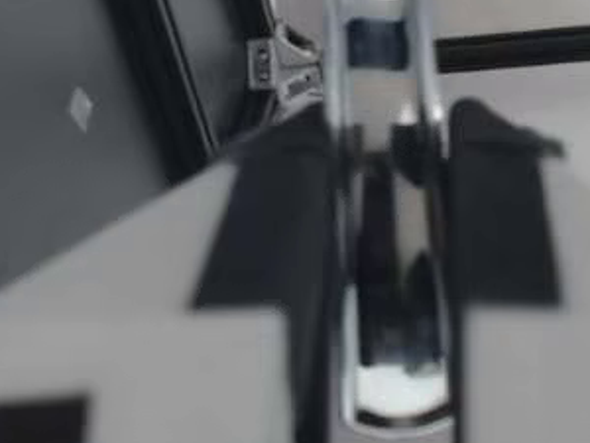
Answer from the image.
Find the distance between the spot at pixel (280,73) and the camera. 0.935 m
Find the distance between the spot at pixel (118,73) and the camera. 0.707 m
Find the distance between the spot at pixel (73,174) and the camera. 0.645 m
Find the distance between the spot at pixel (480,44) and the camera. 0.916 m
